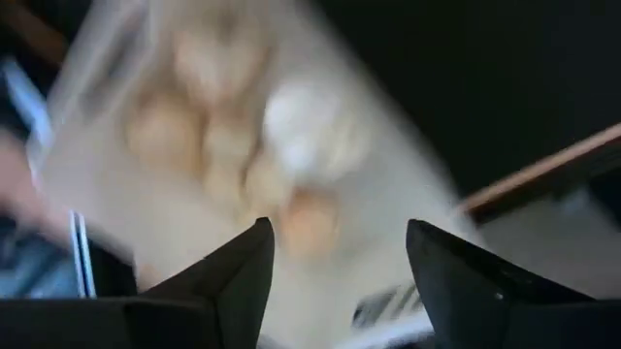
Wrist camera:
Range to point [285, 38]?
Roughly 6.8 in.
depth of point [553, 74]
Roughly 6.7 in.
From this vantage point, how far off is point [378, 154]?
Roughly 8.0 in.
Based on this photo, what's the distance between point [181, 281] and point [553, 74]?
Roughly 8.2 in.
